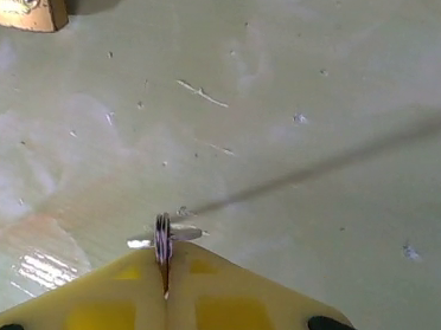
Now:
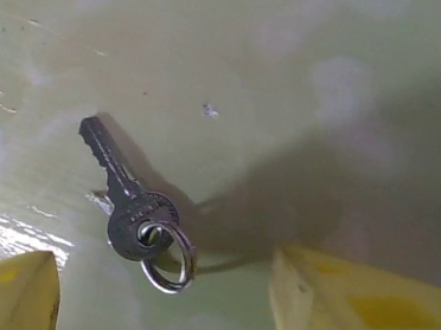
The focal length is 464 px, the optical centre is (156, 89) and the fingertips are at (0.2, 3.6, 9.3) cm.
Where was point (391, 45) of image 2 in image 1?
out of view
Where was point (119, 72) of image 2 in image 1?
[314, 206]
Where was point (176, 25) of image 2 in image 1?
[372, 165]
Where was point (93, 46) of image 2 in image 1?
[287, 179]
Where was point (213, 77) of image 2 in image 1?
[414, 219]
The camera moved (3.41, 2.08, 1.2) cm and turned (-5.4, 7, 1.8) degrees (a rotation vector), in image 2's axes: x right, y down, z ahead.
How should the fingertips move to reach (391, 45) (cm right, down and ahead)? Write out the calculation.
Match in image 1: out of view, so can't triangulate
Estimated depth ≈ 9.5 cm
Right of the camera = (x - centre x) · depth / focal length = (391 - 156) · 9.5 / 464 = 4.8 cm
Down from the camera = (y - centre y) · depth / focal length = (45 - 89) · 9.5 / 464 = -0.9 cm
Offset = (right, down, depth) - fingertips = (4.8, -0.9, 9.5) - (0.2, 3.6, 9.3) = (4.6, -4.5, 0.2) cm
Is that point where the fingertips would close? no
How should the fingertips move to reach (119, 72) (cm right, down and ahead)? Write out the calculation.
Match in image 1: (314, 206)
Lens distortion: small
With the camera's turn undone = (314, 206) rotated by (5.4, -7, -1.8) degrees = (253, 153)
Parallax in x = 253 - 119 = 134 px
Pixels from centre = 253 - 156 = 97 px
Depth = (focal length · move right - pixels from centre · move ahead) / parallax = (464 · 3.41 - 97 · 1.2) / 134 = (1582.24 - 116.4) / 134 = 1465.84 / 134 = 10.9 cm
Right of the camera = (x - centre x) · depth / focal length = (119 - 156) · 10.9 / 464 = -0.9 cm
Down from the camera = (y - centre y) · depth / focal length = (72 - 89) · 10.9 / 464 = -0.4 cm
Offset = (right, down, depth) - fingertips = (-0.9, -0.4, 10.9) - (0.2, 3.6, 9.3) = (-1.1, -4.0, 1.6) cm
Is that point where the fingertips would close? no
